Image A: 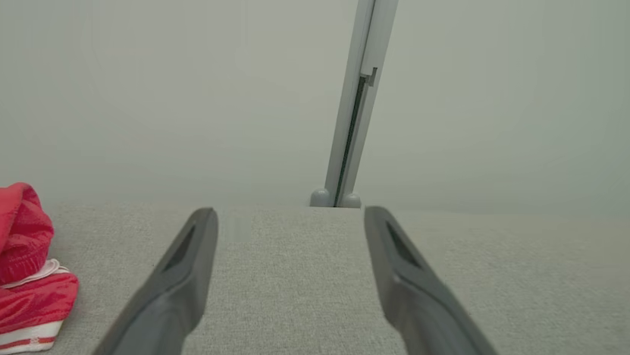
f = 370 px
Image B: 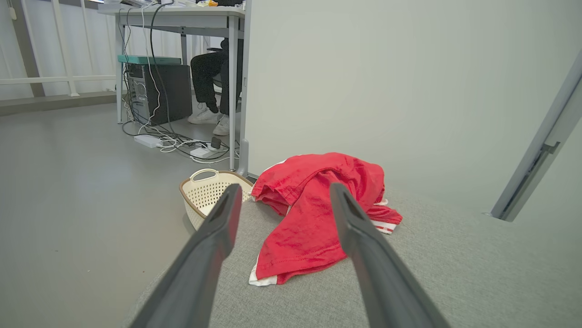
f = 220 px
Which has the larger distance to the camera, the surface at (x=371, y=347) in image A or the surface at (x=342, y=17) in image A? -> the surface at (x=342, y=17) in image A
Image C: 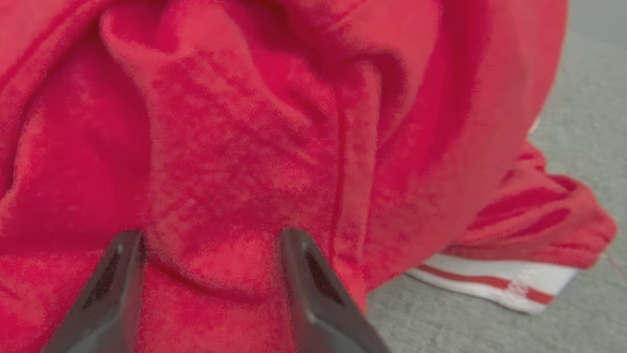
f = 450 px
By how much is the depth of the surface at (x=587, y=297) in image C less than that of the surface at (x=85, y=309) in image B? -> 14.8 inches
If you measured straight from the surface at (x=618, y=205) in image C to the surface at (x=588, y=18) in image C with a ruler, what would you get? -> 19.2 inches
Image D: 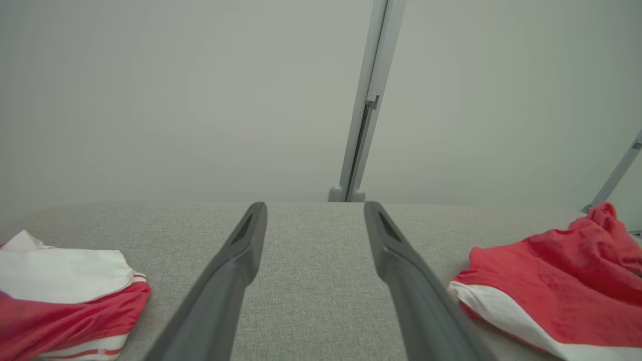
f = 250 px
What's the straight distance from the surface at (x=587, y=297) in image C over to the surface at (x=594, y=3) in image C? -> 20.9 inches
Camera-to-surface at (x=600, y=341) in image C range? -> 5.9 inches
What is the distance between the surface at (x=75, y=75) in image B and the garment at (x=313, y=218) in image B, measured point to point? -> 99.4 inches
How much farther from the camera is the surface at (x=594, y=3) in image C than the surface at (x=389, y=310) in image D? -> 14.2 inches
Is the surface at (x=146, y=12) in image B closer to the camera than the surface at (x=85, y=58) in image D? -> no
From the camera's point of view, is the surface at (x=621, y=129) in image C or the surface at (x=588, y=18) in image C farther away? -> the surface at (x=588, y=18) in image C
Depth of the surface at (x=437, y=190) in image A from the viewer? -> 33.4 inches
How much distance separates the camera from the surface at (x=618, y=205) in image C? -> 7.5 inches
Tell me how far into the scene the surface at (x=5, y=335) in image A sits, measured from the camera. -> 8.4 inches
